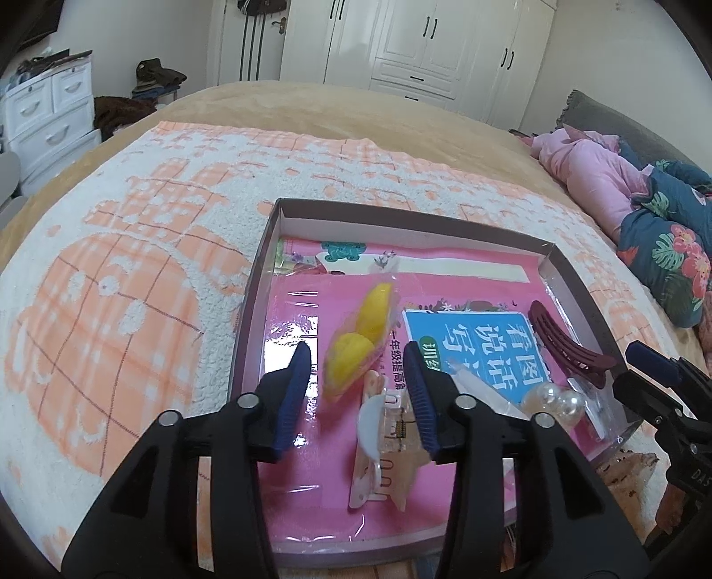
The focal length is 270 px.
(1) What's the camera's distance to the shallow box at (267,250)? Roughly is fine.
Solution: About 7 inches from the camera.
(2) Between the surface at (272,336) and the shallow box at (267,250), how far is it? Roughly is fine.
Solution: I get 2 inches.
(3) Tell which is farther away: the surface at (243,359) or the surface at (410,51).
Solution: The surface at (410,51) is deeper.
(4) Range to the white hair clip at (378,428)? Roughly is fine.
Solution: Close to 4 inches.
(5) quick check: the surface at (175,392) or the surface at (310,59) closer to cam?
Solution: The surface at (175,392), I think.
(6) Looking at this photo, what's the depth of the surface at (503,127)? Roughly is fine.
Solution: Close to 84 inches.
